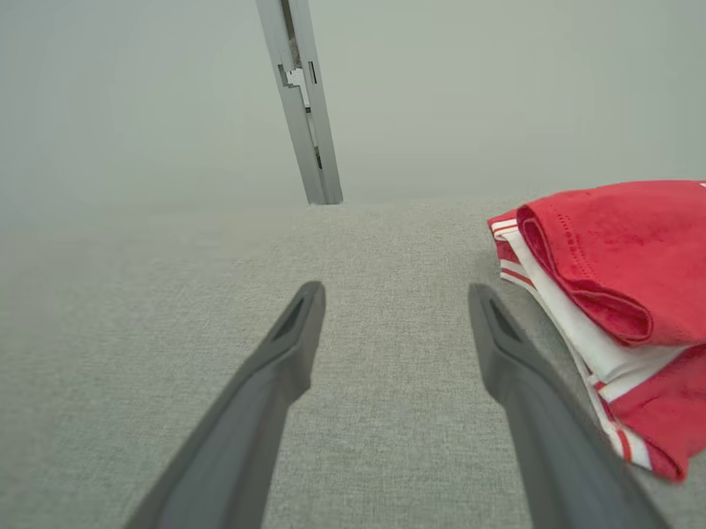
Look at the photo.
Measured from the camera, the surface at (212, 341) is 10.6in away.
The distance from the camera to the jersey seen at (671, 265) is 7.2in.
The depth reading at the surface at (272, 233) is 15.6in.
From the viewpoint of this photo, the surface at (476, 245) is 12.5in away.
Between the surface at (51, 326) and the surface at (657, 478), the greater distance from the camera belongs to the surface at (51, 326).
